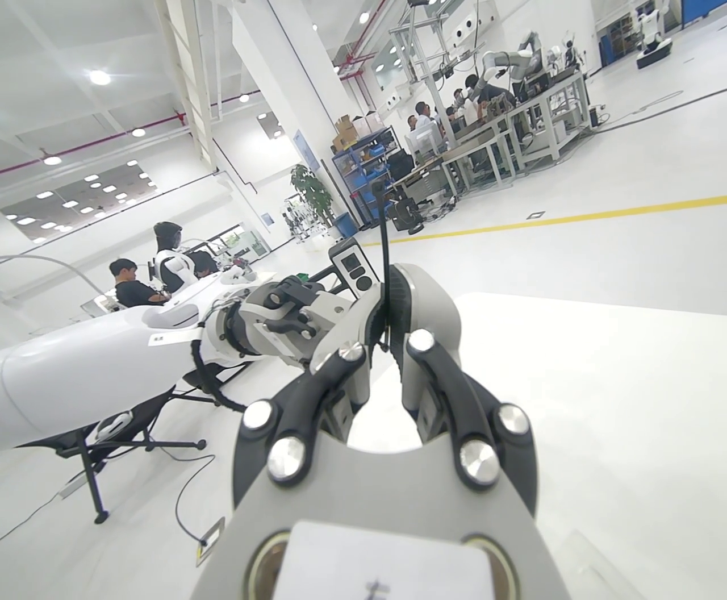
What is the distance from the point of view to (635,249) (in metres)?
1.372

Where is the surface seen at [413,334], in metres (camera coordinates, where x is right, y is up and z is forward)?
(0.010, -0.018, 0.087)

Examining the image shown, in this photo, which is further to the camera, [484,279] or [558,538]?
[484,279]

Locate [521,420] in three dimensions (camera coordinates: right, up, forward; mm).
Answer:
(35, -36, 66)

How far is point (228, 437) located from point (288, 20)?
5.398 m

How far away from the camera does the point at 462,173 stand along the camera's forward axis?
3.988 metres

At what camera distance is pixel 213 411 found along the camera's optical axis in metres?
2.102

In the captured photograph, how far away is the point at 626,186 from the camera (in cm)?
195.0

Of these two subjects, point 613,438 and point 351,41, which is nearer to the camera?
point 613,438

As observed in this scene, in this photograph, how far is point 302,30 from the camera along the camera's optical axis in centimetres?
387.9

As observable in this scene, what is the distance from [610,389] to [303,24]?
560.8 centimetres

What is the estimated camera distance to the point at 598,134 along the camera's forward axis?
130.42 inches

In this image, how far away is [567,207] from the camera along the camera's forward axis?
2133 mm

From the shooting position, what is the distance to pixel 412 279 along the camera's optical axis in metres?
0.105

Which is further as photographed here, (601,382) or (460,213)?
(460,213)

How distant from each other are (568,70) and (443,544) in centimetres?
471.9

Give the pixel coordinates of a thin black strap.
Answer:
(383, 238)

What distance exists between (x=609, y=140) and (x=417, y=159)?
2.407 m
